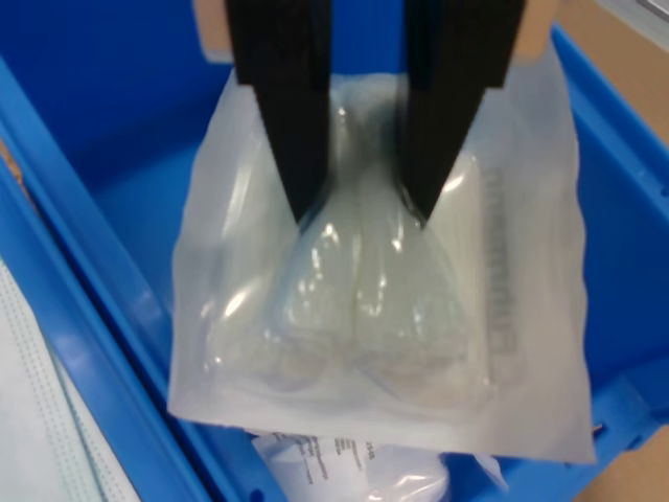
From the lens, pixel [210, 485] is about 5.4 inches away.
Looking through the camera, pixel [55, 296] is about 5.6 inches away.
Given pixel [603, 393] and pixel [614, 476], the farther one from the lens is pixel [614, 476].
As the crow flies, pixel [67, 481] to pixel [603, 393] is 7.2 inches.
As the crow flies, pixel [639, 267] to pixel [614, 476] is 4.2 inches.
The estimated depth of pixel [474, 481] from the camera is 8.3 inches.
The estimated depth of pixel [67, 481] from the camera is 8.6 inches.
